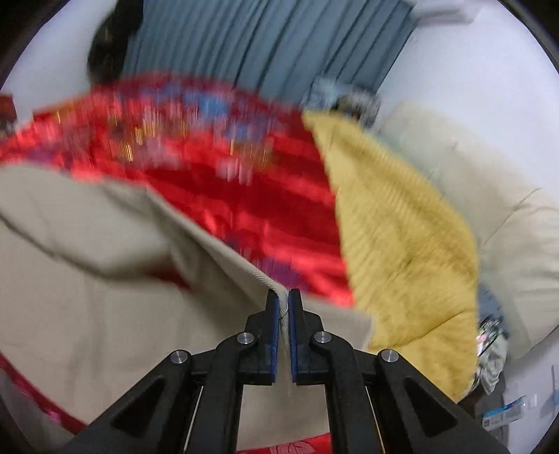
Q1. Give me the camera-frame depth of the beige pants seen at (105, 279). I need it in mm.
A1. 171 millimeters.

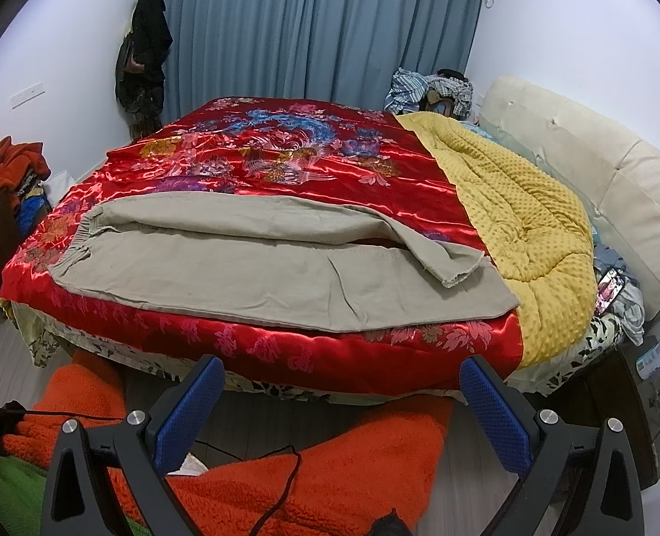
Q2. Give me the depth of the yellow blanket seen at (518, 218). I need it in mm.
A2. 763 millimeters.

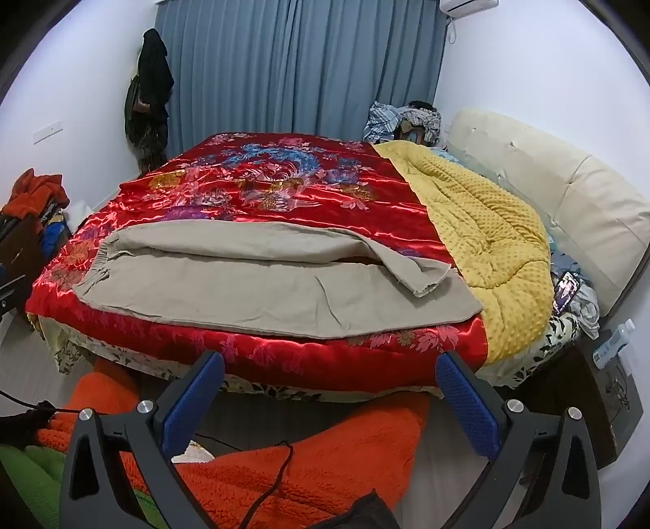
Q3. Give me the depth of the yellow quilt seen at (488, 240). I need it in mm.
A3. 752 millimeters.

